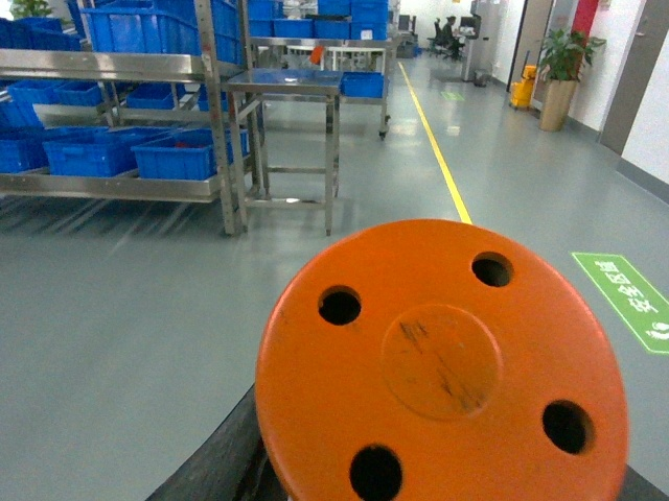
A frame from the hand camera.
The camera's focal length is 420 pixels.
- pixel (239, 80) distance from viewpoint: 6.6 ft
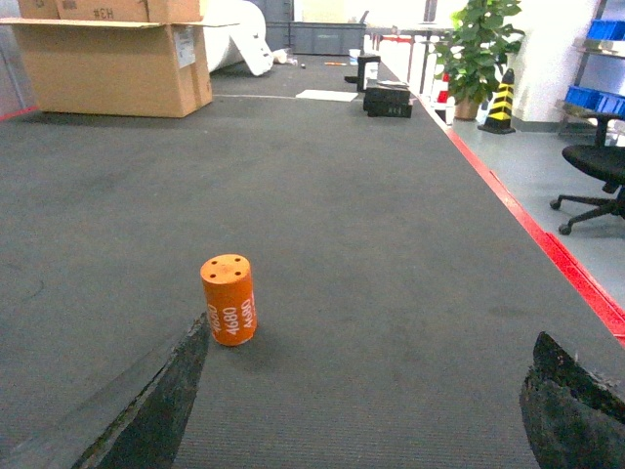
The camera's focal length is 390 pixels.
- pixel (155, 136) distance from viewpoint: 3.3 ft
